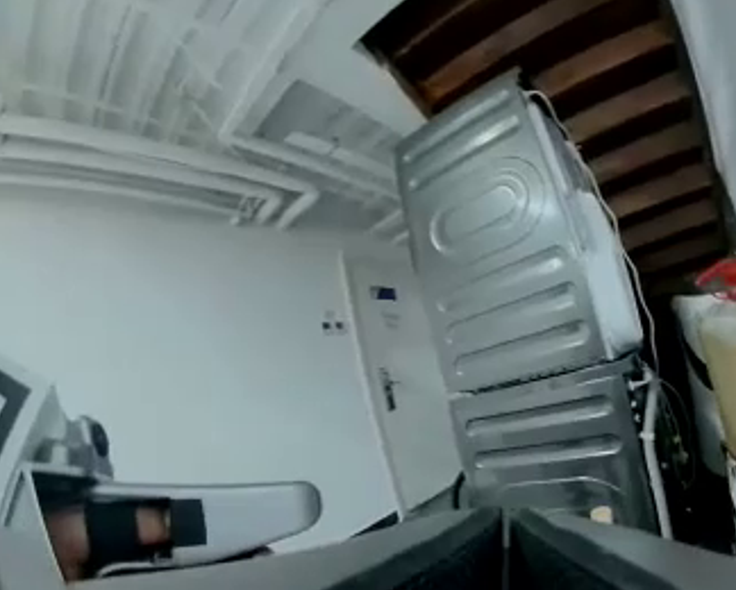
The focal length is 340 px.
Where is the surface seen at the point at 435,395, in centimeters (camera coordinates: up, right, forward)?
(-87.4, 54.5, 287.4)

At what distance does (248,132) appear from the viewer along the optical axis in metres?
1.912

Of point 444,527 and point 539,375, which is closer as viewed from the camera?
point 444,527

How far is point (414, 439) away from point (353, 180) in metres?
1.960

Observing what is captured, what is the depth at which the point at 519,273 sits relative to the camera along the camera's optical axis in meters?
0.773

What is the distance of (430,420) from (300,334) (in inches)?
49.82

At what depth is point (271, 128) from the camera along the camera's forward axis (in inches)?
85.65

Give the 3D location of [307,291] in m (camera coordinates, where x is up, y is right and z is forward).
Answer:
(0.026, -0.428, 2.585)

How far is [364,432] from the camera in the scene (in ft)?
7.891

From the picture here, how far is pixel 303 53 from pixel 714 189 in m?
2.261

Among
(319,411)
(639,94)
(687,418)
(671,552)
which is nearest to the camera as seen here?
(671,552)

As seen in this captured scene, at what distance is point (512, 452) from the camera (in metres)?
0.754

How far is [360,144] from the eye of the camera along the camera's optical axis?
2.416 m

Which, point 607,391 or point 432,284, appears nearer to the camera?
point 607,391

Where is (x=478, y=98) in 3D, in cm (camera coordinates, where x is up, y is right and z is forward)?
(57.8, 27.6, 90.6)

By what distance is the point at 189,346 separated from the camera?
6.610 feet

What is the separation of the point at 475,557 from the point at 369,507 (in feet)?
8.223

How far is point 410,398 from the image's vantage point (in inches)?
107.35

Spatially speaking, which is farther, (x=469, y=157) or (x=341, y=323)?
(x=341, y=323)

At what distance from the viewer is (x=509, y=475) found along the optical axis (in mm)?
753

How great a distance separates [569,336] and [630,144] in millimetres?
1501

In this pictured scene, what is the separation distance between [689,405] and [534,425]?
91.1 centimetres

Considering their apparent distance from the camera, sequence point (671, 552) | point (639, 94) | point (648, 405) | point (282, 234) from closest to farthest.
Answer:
point (671, 552) → point (648, 405) → point (639, 94) → point (282, 234)
